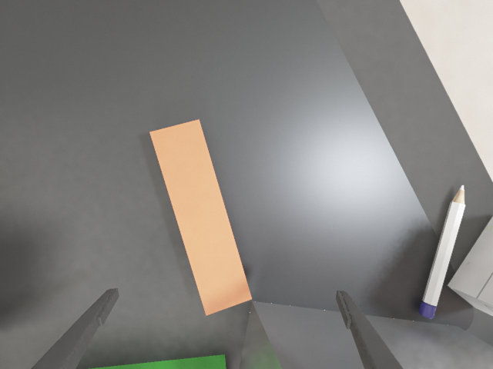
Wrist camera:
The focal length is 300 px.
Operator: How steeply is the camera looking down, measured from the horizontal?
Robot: 80 degrees.
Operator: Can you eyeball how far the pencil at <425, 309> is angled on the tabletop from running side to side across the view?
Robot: 73 degrees.
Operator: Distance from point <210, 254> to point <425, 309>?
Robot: 14.3 cm.
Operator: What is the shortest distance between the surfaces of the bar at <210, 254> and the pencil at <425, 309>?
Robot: 11.4 cm.
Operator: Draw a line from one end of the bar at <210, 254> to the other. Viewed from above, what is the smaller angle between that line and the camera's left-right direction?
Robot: 74 degrees.
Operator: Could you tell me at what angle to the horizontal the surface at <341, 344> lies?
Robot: 90 degrees.
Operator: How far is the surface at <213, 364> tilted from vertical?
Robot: 26 degrees.
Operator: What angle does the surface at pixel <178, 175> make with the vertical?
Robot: 90 degrees.
